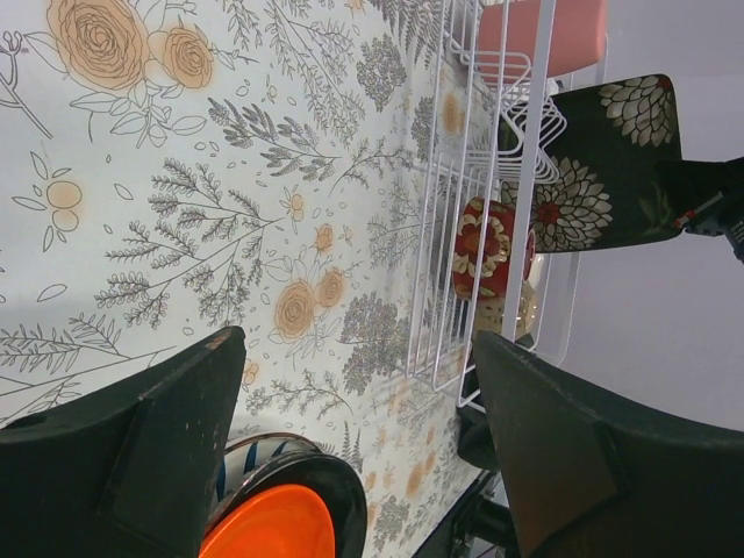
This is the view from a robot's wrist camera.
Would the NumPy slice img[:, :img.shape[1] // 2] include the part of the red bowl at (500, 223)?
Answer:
No.
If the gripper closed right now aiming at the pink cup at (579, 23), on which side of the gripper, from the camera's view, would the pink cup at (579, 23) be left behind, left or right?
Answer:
Right.
